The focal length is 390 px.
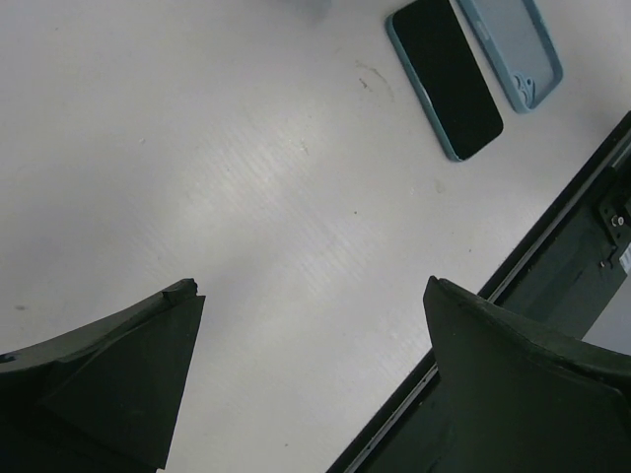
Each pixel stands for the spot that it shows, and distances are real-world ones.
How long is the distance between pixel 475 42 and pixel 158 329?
1.325 feet

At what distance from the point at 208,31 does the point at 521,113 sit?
1.054ft

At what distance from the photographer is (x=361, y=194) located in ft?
1.134

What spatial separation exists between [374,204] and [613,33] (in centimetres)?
37.8

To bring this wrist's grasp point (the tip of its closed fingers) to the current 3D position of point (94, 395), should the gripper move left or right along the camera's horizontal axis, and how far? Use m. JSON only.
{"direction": "left", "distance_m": 0.045}

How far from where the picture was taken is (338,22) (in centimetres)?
32.9

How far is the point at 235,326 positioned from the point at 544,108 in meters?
0.397

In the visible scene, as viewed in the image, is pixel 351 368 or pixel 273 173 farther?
pixel 351 368

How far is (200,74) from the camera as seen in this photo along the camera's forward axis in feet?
0.951

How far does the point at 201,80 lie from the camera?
0.290 m

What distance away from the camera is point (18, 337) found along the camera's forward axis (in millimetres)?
254

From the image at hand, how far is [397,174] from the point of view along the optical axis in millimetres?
359

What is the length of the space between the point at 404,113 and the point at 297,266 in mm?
174

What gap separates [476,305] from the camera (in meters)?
0.110

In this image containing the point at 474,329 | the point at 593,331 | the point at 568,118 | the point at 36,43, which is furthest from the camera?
the point at 593,331

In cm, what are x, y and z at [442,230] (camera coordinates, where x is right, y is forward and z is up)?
(12.4, 38.0, 1.0)

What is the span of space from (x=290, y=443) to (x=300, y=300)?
4.94 inches

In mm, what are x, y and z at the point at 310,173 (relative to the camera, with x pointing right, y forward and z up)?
(-5, 327, 56)

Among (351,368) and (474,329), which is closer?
(474,329)

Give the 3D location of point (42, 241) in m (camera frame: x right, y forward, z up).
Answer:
(-0.184, 0.257, -0.001)

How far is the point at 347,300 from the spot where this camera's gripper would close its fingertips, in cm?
20.1

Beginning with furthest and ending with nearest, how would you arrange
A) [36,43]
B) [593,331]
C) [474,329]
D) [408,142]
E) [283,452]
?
[593,331]
[408,142]
[283,452]
[36,43]
[474,329]

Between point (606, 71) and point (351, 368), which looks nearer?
point (351, 368)

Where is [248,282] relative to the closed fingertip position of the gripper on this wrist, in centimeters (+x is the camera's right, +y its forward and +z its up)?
(-5.4, 16.2, -1.6)

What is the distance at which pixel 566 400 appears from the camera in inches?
2.62

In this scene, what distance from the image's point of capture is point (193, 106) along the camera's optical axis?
28.9cm

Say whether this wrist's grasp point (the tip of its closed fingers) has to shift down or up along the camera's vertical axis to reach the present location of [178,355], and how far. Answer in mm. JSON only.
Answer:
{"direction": "down", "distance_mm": 19}
